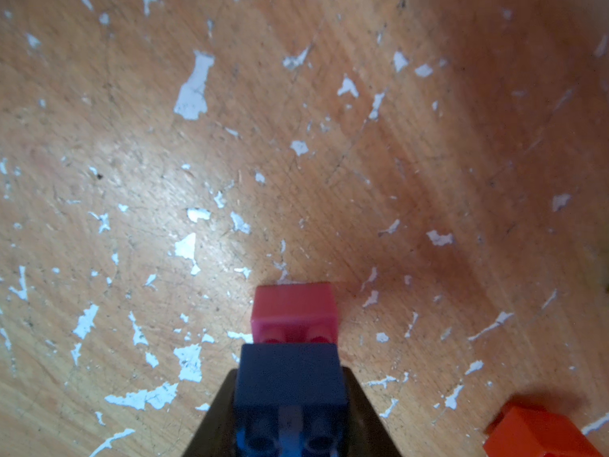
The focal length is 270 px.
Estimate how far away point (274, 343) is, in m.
0.097
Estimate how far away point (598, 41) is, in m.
0.084
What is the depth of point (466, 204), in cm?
10.3
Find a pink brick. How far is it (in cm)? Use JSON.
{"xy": [295, 309], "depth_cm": 10.1}
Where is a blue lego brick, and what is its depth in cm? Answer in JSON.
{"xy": [291, 380], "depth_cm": 7.9}
